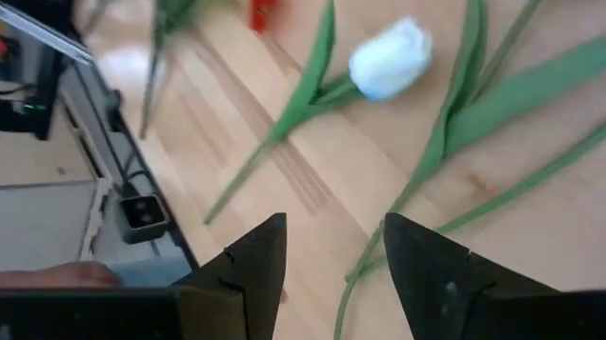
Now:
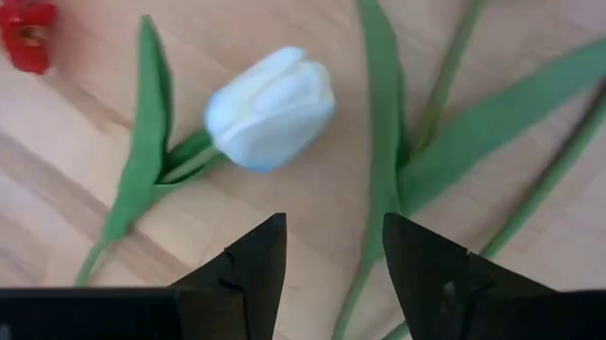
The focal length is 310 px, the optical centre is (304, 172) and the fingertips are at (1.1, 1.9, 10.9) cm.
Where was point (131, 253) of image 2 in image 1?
[280, 155]
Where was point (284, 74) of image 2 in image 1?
[398, 35]
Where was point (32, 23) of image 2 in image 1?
[263, 2]
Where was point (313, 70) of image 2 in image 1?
[418, 34]
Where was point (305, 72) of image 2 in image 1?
[412, 35]
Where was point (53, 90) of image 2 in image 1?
[263, 45]
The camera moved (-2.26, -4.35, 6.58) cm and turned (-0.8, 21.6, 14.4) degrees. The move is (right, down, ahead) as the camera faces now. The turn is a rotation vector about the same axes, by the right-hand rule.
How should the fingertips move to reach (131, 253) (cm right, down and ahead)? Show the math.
In image 1: (280, 155)
Lens distortion: small
Corrected for the turn = (280, 155) rotated by (0.8, -21.6, -14.4) degrees = (149, 172)
Parallax in y = 172 − 253 = -81 px
Pixels from centre = 172 − 172 = 0 px
Depth = (focal length × move down − pixels from centre × move ahead) ÷ parallax = (310 × (-4.35) − 0 × 6.58) ÷ (-81) = (-1348.5 − 0) ÷ (-81) = -1348.5 ÷ (-81) = 16.6 cm
Right of the camera = (x − centre x) × depth ÷ focal length = (131 − 304) × 16.6 ÷ 310 = -9.3 cm
Down from the camera = (y − centre y) × depth ÷ focal length = (253 − 172) × 16.6 ÷ 310 = 4.3 cm
From the fingertips = (right, down, depth) − fingertips = (-9.3, 4.3, 16.6) − (1.1, 1.9, 10.9) = (-10.4, 2.4, 5.7) cm
Between the fingers? no
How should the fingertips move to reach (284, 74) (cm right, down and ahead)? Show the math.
In image 1: (398, 35)
Lens distortion: small
Corrected for the turn = (398, 35) rotated by (0.8, -21.6, -14.4) degrees = (243, 28)
Parallax in y = 28 − 74 = -46 px
Pixels from centre = 28 − 172 = -144 px
Depth = (focal length × move down − pixels from centre × move ahead) ÷ parallax = (310 × (-4.35) − (-144) × 6.58) ÷ (-46) = (-1348.5 − (-947.52)) ÷ (-46) = -400.98 ÷ (-46) = 8.7 cm
Right of the camera = (x − centre x) × depth ÷ focal length = (284 − 304) × 8.7 ÷ 310 = -0.6 cm
Down from the camera = (y − centre y) × depth ÷ focal length = (74 − 172) × 8.7 ÷ 310 = -2.8 cm
From the fingertips = (right, down, depth) − fingertips = (-0.6, -2.8, 8.7) − (1.1, 1.9, 10.9) = (-1.7, -4.7, -2.2) cm
Between the fingers? no
